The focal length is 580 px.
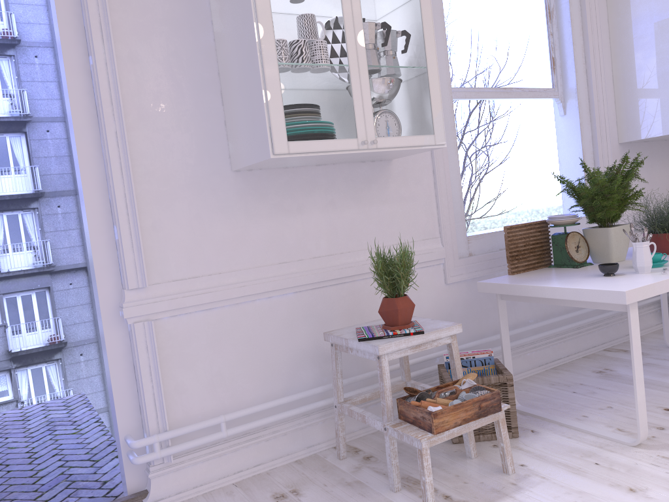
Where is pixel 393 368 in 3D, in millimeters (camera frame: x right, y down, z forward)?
(277, 552, 2712)

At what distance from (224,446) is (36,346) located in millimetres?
3384

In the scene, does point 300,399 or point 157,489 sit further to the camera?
point 300,399

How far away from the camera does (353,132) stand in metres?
2.21

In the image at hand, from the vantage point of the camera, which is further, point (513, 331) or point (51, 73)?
point (51, 73)

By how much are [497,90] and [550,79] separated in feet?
1.59

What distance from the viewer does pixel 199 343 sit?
2.31 meters

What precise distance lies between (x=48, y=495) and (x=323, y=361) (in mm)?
1265

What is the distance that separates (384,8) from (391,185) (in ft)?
2.68

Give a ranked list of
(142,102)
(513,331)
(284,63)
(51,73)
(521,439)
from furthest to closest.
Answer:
(51,73) → (513,331) → (521,439) → (142,102) → (284,63)

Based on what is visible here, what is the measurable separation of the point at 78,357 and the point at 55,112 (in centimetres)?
217

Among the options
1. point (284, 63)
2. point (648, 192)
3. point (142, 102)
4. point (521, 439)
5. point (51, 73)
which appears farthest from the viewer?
point (51, 73)

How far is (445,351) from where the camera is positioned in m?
2.88

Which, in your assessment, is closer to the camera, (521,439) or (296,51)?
(296,51)

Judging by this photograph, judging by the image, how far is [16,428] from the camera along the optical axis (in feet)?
10.9

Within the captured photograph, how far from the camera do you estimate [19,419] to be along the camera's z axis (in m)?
3.51

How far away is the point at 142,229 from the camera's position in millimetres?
2197

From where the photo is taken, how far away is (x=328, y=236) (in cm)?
261

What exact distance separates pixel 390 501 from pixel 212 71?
1765 millimetres

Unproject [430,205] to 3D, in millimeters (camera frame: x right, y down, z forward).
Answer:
(481, -228, 2911)

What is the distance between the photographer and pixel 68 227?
5.12 metres

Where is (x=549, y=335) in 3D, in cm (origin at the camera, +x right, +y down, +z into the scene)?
(125, 49, 336)

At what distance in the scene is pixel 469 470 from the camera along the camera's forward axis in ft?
7.13
